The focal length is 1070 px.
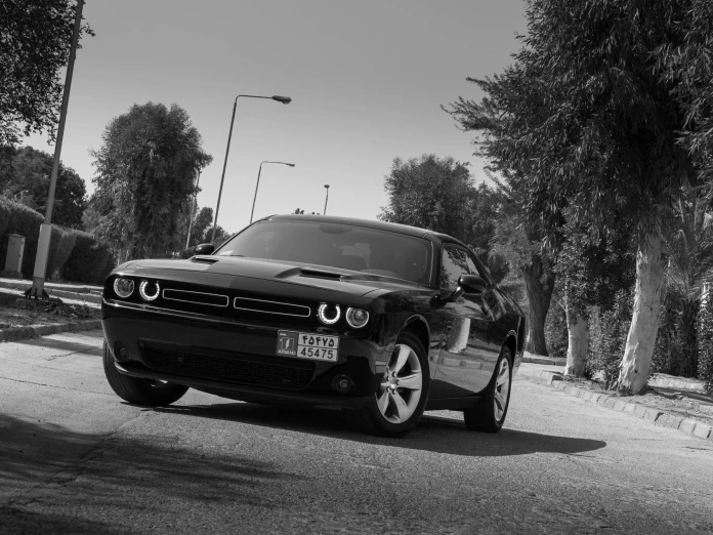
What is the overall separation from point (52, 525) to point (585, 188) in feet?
47.7

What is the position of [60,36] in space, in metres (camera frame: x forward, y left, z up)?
(21.71, 6.02, 4.71)

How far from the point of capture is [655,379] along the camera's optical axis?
24290 millimetres

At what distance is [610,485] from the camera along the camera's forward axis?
21.7ft

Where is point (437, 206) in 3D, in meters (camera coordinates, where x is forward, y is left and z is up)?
(70.09, -5.33, 3.99)

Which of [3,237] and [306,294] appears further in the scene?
[3,237]

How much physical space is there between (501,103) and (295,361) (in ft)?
48.4

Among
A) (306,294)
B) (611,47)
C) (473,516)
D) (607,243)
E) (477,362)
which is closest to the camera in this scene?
(473,516)

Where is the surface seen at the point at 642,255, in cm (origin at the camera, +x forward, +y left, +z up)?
(1800, -479, 20)

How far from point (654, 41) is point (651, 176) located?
2381mm

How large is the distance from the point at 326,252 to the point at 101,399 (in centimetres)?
209

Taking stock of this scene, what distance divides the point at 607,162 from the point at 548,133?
49.5 inches

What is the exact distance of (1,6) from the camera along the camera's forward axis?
19764 mm

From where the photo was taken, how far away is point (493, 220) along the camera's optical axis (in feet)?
131

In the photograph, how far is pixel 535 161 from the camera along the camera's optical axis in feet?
60.9

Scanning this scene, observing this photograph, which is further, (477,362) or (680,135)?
(680,135)

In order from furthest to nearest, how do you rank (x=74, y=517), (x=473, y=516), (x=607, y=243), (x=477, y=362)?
(x=607, y=243), (x=477, y=362), (x=473, y=516), (x=74, y=517)

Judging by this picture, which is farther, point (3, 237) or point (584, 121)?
point (3, 237)

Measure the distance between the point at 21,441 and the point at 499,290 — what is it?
5.26m

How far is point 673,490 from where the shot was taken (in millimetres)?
6816

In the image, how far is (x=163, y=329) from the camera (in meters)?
6.99

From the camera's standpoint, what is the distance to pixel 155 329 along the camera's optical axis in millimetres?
7020

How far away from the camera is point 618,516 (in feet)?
18.1
